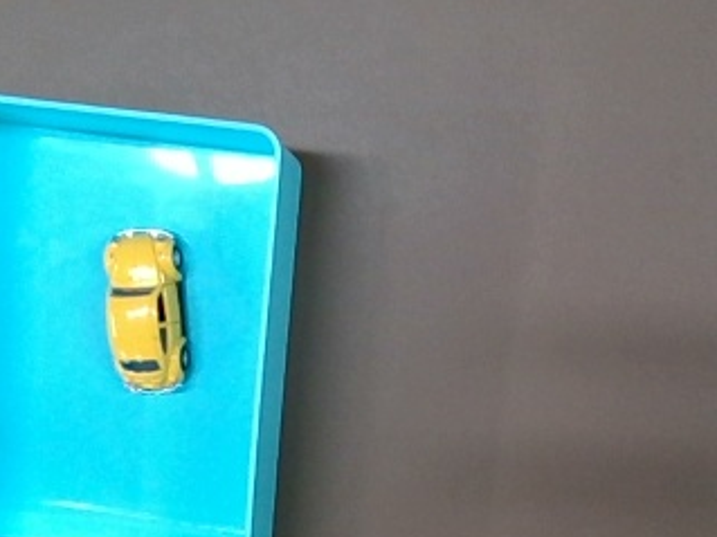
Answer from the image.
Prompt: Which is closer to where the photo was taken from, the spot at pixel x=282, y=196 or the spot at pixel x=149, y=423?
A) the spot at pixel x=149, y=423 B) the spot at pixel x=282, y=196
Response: B)

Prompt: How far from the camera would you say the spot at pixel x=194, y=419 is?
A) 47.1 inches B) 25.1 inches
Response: B)

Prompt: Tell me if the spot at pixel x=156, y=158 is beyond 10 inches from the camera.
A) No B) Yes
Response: B)

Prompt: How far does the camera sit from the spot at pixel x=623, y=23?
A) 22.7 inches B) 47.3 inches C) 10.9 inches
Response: A)

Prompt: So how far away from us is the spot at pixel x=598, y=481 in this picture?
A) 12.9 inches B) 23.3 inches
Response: B)

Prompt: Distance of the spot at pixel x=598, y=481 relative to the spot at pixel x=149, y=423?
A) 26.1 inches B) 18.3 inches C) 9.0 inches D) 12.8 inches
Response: D)

